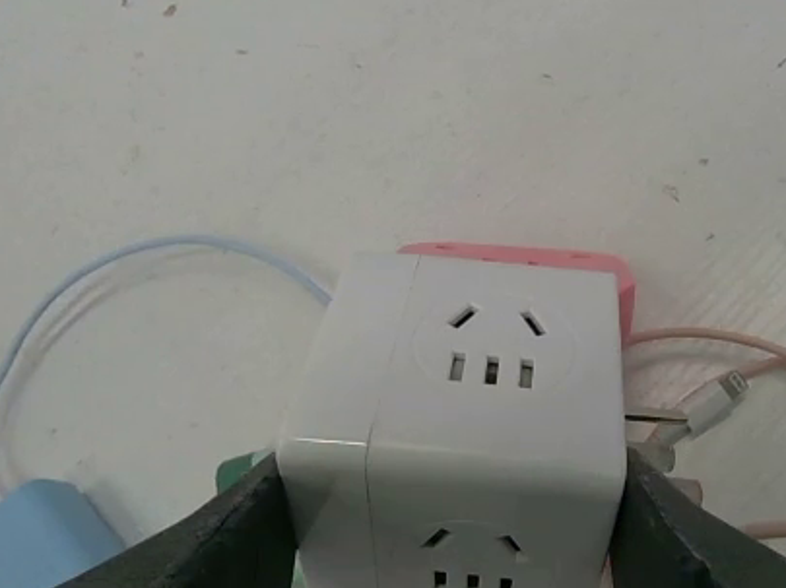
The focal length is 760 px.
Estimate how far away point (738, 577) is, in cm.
8.5
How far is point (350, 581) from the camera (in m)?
0.145
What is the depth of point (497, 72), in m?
0.276
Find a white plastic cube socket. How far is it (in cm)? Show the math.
Position in the image: (490, 391)
Endpoints: (288, 428), (626, 458)
Size in pixels = √((626 - 288)² + (458 - 428)²) = 339 px
Actual size ≈ 5.6 cm
Distance = focal length × actual size / size in pixels = 760 × 5.6 / 339 = 12.6 cm
